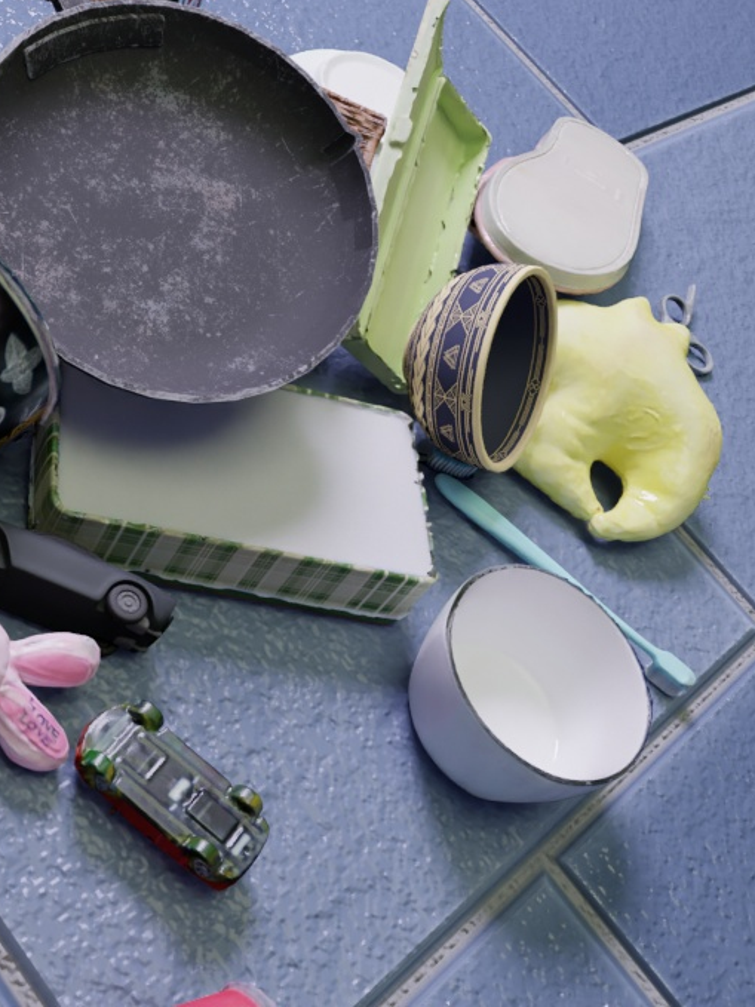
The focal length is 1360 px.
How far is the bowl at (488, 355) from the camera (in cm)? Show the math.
Opposite edges: (489, 264), (489, 471)
Actual span across the view ~ 11.4 cm
Span in the image = 471 - 264 = 207 px
Depth = focal length * actual span / span in the image = 1360 * 11.4 / 207 = 74.9 cm
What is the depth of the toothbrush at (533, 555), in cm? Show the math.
Opposite edges: (434, 477), (687, 689)
Actual span across the view ~ 18.4 cm
Span in the image = sqrt((687 - 434)**2 + (689 - 477)**2) = 330 px
Depth = focal length * actual span / span in the image = 1360 * 18.4 / 330 = 75.8 cm
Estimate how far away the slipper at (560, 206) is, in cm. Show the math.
Opposite edges: (561, 117), (561, 294)
Actual span across the view ~ 12.0 cm
Span in the image = 294 - 117 = 177 px
Depth = focal length * actual span / span in the image = 1360 * 12.0 / 177 = 92.2 cm
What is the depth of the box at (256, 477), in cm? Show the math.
Opposite edges: (32, 448), (428, 521)
Actual span across the view ~ 20.2 cm
Span in the image = sqrt((428 - 32)**2 + (521 - 448)**2) = 403 px
Depth = focal length * actual span / span in the image = 1360 * 20.2 / 403 = 68.2 cm
